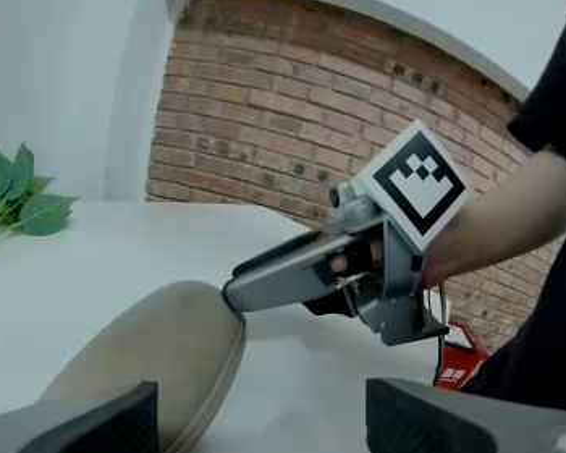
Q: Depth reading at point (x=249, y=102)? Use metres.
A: 0.74 metres.
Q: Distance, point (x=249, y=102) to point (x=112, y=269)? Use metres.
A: 0.67 metres.
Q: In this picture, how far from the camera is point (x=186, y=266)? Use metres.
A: 0.30 metres.
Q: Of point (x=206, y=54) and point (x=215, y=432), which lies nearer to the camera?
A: Point (x=215, y=432).
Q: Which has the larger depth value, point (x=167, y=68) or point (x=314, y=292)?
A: Point (x=167, y=68).
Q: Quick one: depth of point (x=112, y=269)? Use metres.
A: 0.24 metres.
